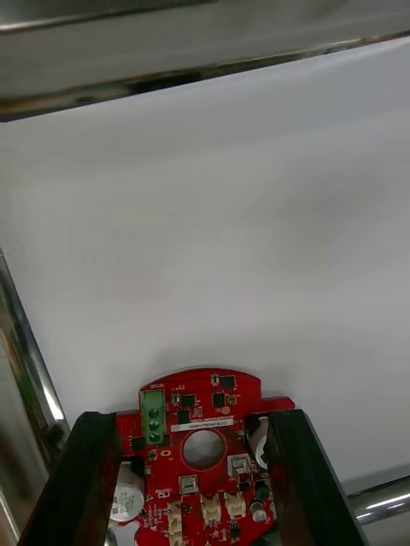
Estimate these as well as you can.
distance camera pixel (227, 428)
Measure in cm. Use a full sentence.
From the lens, pixel (227, 428) is about 15.0 cm away.

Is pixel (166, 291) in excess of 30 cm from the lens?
No.

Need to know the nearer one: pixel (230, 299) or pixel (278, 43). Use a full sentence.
From the camera's viewpoint, the closer of pixel (230, 299) and pixel (278, 43) is pixel (278, 43).

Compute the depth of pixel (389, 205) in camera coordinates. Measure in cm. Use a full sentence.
The picture puts pixel (389, 205) at a depth of 14.1 cm.

